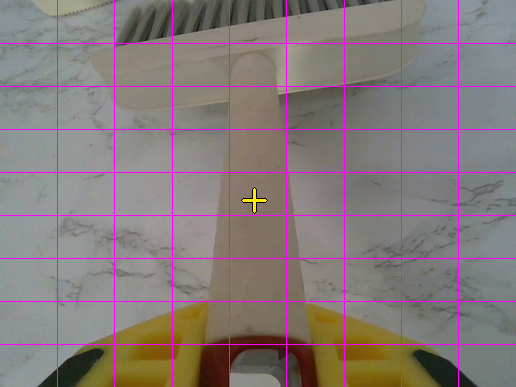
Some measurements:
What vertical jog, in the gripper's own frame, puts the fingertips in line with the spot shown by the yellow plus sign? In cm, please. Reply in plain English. 3.3 centimeters up.
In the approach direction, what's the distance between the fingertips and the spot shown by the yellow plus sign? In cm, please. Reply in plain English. Close to 1.1 centimeters.
